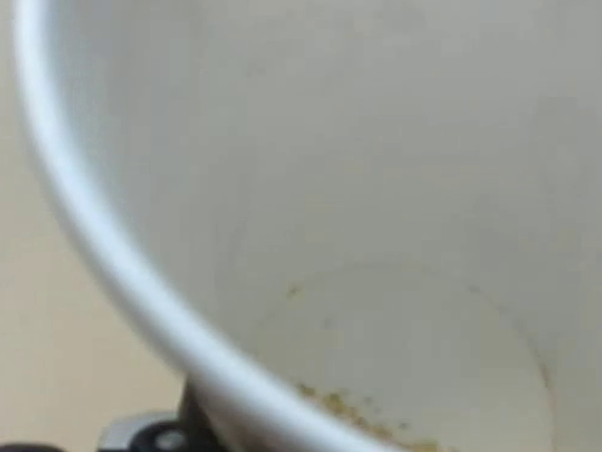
[request] Say the depth of the spot at pixel (89, 378).
[reply] 205 millimetres
[request] If I'm looking through this camera, how far away is the spot at pixel (63, 385)?
[reply] 203 millimetres
[request] In terms of distance from the camera, by what margin does the spot at pixel (21, 344) exceed the spot at pixel (181, 432)?
[reply] 84 millimetres
[request] For the log: distance between the spot at pixel (63, 385) and the spot at pixel (89, 335)?
[reply] 13 millimetres
[request] Need depth of the spot at pixel (9, 422) from the camera.
[reply] 198 millimetres
[request] Need depth of the spot at pixel (89, 335) from the camera.
[reply] 207 millimetres
